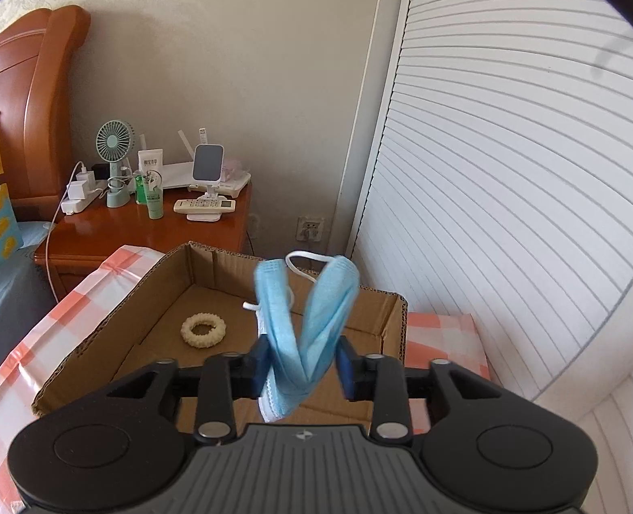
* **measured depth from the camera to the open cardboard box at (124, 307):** 23.6 cm
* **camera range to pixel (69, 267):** 45.7 cm
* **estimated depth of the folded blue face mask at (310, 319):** 13.7 cm
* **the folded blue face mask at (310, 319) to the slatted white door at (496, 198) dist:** 35.4 cm
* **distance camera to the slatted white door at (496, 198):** 35.9 cm
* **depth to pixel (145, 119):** 69.2 cm
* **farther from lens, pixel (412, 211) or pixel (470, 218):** pixel (412, 211)
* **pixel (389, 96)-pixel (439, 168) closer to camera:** pixel (439, 168)
